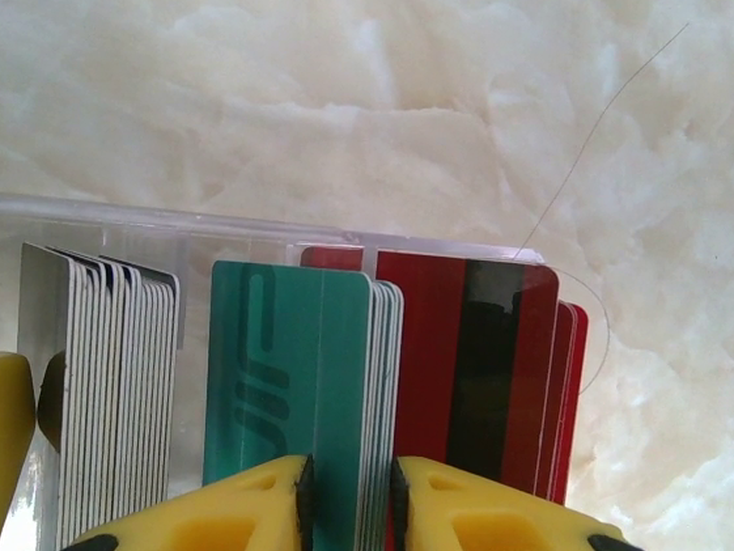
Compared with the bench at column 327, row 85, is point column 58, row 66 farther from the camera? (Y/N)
N.
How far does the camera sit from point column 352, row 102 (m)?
Its depth is about 0.150m.
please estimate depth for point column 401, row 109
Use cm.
15.5cm from the camera.
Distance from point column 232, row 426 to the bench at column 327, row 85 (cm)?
I'd say 9.6cm.
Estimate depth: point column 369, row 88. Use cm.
15.1cm from the camera.
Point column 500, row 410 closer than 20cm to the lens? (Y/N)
Y.
